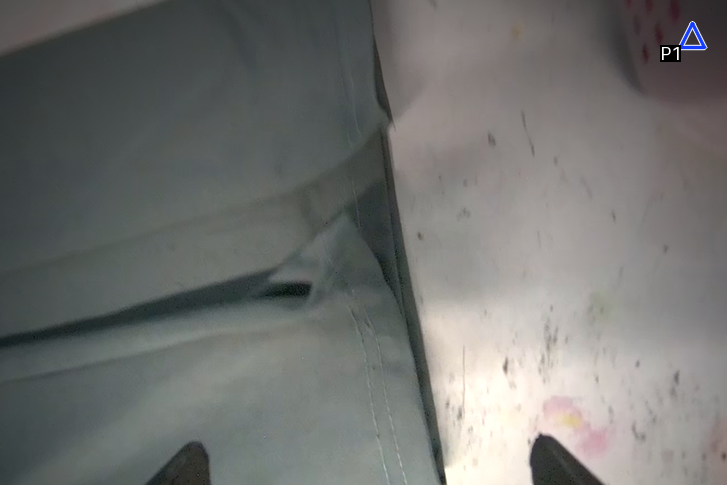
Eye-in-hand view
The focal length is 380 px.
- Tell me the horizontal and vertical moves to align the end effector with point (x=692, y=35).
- Jog 3.8 inches to the right and 3.5 inches up.
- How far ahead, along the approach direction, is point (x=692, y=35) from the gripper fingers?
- Roughly 2.4 inches.
